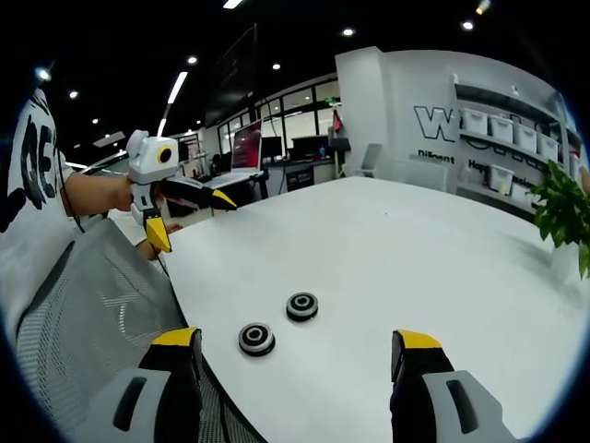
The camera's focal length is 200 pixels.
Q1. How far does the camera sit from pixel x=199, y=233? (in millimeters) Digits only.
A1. 545

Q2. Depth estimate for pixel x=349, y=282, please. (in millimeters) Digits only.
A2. 308

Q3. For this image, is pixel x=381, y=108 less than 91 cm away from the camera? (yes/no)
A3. no

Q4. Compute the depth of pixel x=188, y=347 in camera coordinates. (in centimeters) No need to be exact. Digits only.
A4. 8

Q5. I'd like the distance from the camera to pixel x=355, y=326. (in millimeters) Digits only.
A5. 227

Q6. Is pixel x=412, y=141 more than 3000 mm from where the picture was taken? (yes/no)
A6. no

